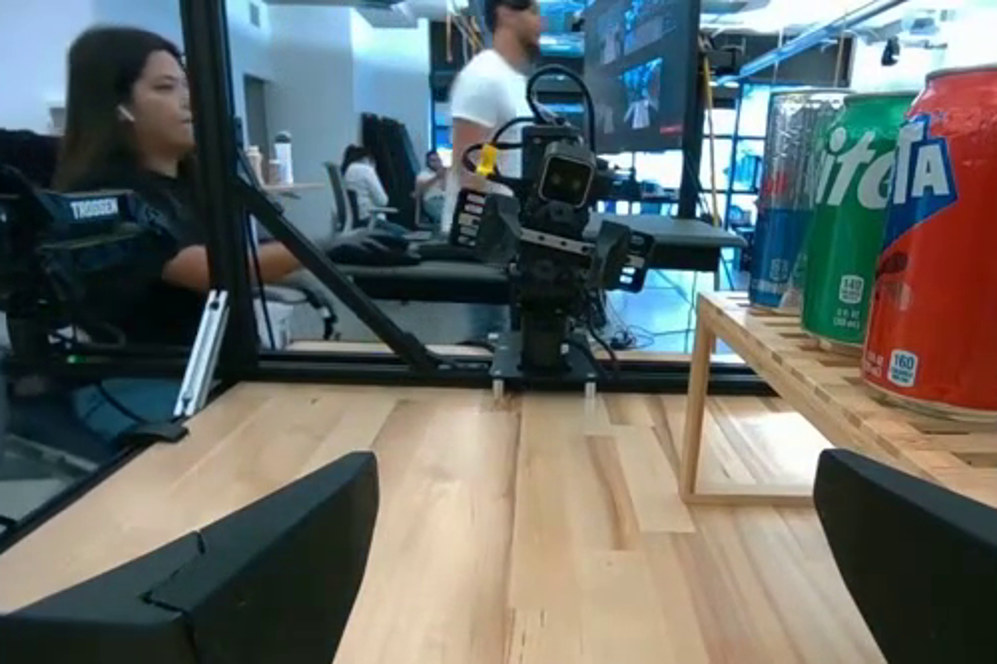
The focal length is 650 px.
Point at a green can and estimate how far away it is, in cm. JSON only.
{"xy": [856, 142], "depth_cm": 29.9}
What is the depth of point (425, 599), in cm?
39.8
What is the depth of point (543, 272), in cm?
72.4
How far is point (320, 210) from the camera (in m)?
4.648
